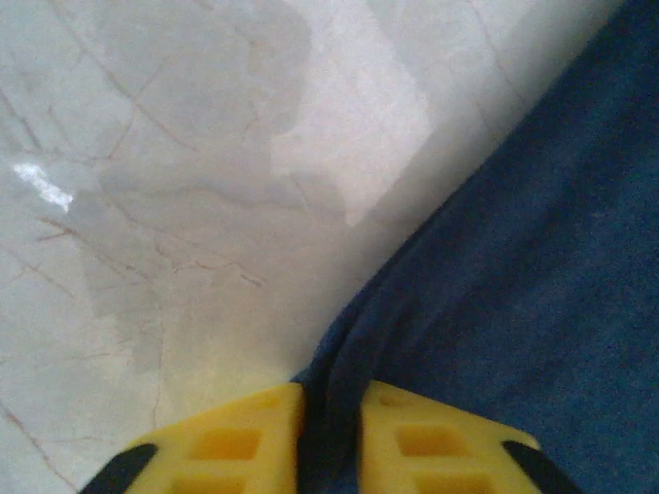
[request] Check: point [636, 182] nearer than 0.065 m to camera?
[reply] No
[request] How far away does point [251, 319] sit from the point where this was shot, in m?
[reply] About 0.080 m
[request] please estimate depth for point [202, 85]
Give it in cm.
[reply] About 6.2 cm
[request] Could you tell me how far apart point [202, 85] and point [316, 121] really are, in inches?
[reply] About 0.7 in
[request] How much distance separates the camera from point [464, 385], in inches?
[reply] About 3.6 in
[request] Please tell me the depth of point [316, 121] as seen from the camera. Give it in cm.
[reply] About 6.8 cm
